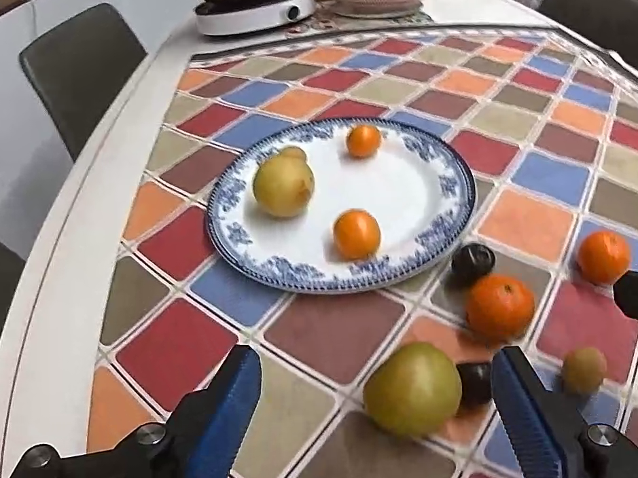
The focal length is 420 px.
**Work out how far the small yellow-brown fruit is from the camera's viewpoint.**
approximately 20.5 centimetres

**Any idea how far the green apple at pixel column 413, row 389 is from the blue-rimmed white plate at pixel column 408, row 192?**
approximately 19.6 centimetres

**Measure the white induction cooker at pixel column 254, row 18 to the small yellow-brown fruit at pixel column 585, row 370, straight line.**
approximately 73.6 centimetres

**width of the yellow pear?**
approximately 4.7 centimetres

